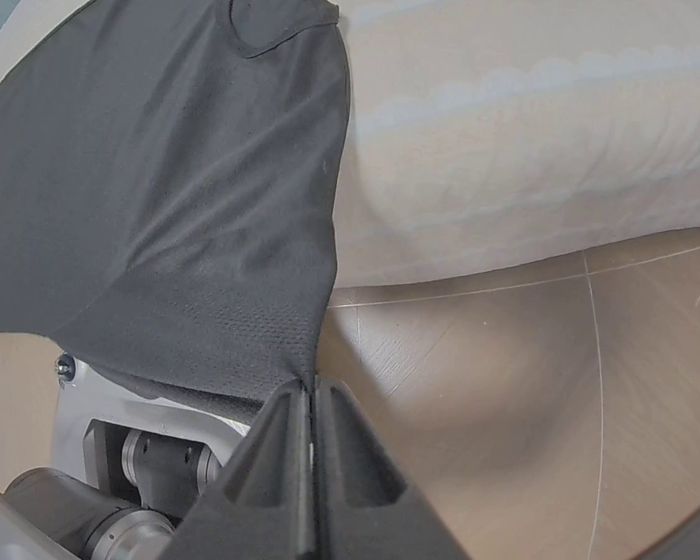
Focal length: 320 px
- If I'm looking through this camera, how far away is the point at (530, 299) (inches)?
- 20.0 in.
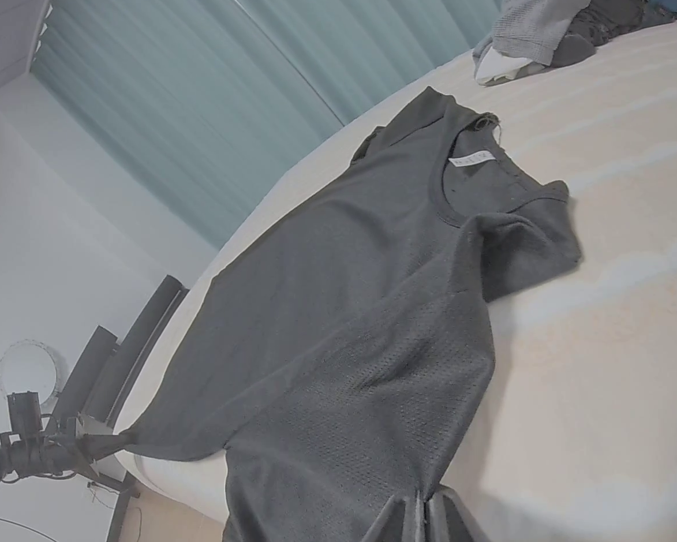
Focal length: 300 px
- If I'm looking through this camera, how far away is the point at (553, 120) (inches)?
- 7.7 in.
